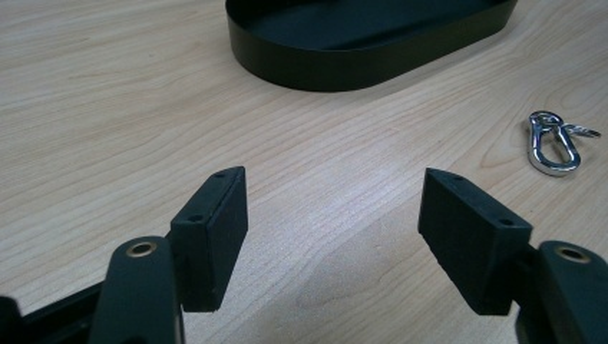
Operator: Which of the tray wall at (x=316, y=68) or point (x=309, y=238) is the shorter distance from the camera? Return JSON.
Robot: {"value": "point (x=309, y=238)"}
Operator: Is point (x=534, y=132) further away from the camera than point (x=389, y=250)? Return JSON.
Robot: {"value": true}
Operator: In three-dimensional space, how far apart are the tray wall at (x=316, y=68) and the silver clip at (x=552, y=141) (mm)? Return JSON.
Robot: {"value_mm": 153}
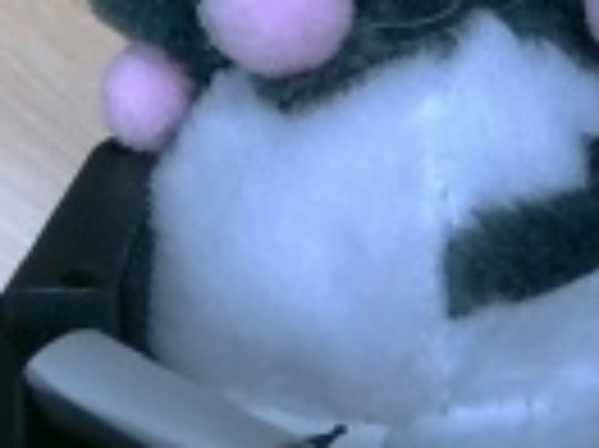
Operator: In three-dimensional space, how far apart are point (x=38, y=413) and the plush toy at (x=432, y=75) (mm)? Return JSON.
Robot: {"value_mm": 38}
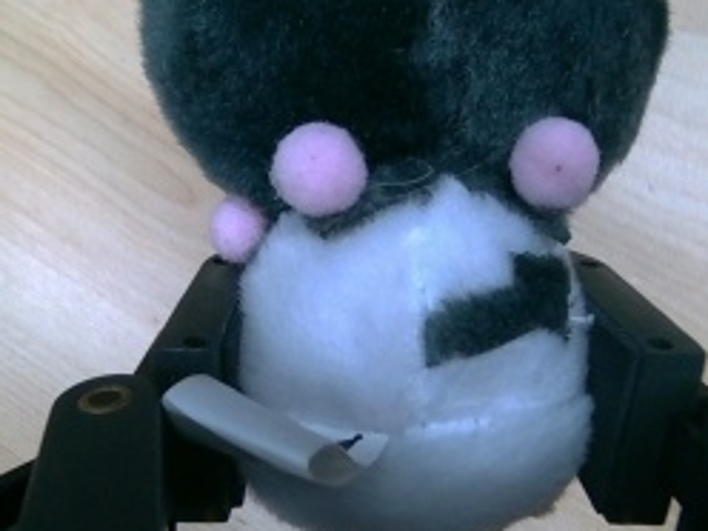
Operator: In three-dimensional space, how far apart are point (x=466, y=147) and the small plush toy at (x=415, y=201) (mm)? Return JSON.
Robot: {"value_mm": 9}
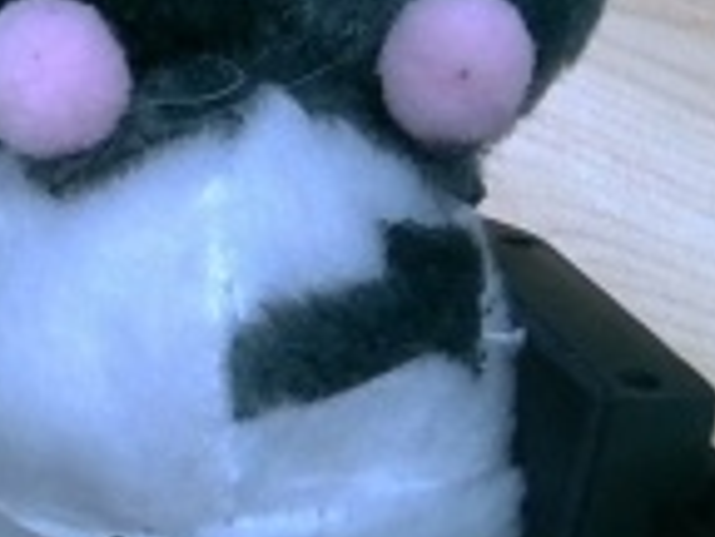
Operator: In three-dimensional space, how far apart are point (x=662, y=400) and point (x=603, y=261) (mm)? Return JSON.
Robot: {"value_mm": 231}
